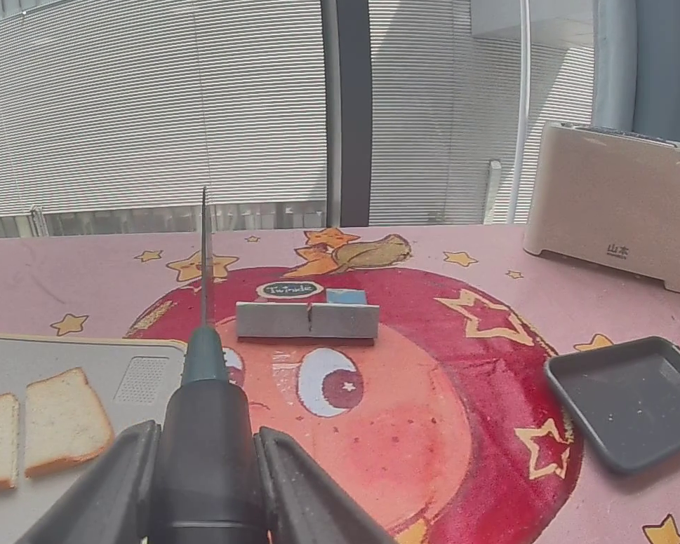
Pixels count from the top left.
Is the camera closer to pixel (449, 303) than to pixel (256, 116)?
Yes.

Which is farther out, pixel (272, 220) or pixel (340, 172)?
pixel (272, 220)

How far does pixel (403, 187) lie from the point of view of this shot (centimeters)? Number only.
94.8

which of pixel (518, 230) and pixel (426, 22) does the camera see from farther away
pixel (426, 22)

